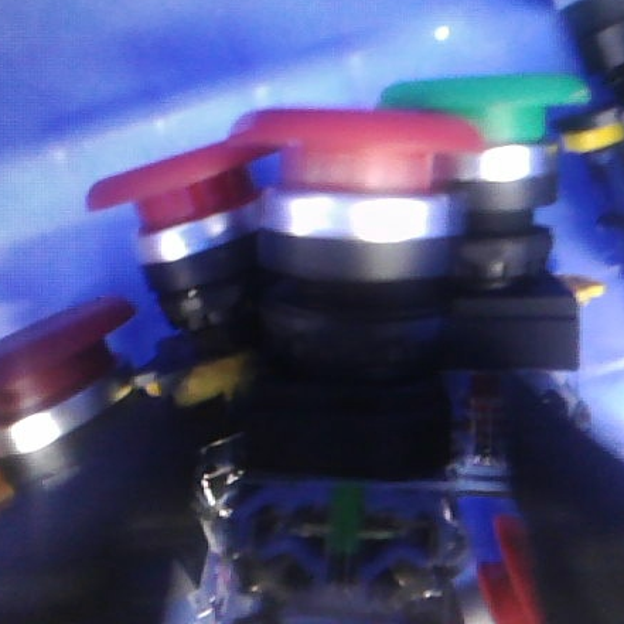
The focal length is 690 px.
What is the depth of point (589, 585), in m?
0.073
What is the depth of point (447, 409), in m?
0.101
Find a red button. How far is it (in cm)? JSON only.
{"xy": [350, 150], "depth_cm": 8.8}
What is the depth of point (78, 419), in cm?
12.5
